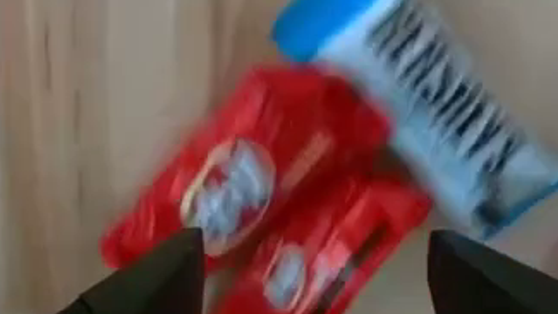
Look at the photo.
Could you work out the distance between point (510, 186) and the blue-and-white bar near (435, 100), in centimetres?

About 3.3cm.

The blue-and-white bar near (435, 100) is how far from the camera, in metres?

The camera is 0.136m from the blue-and-white bar near (435, 100).

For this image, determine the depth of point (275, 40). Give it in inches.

Its depth is about 5.5in.

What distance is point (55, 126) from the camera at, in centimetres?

About 15.3cm.

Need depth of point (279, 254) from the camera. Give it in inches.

Approximately 5.9in.

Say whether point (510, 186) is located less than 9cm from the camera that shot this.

no

